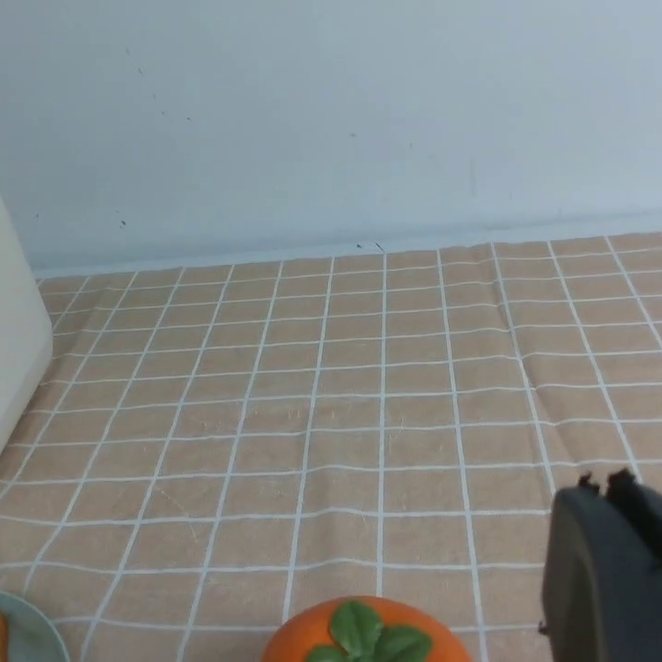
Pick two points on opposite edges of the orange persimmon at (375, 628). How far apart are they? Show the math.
True size ~ 6.8 cm
Endpoints: (279, 628), (448, 628)
Size in the image = 448 - 279 = 169 px
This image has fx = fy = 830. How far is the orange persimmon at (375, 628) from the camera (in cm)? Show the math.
Distance from the camera = focal length * true size / size in the image = 830 * 6.8 / 169 = 33.4 cm
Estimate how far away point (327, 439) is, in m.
0.534
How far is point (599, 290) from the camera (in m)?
0.643
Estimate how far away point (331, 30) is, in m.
0.710
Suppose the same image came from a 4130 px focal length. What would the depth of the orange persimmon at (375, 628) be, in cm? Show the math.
Distance from the camera = focal length * true size / size in the image = 4130 * 6.8 / 169 = 166.2 cm
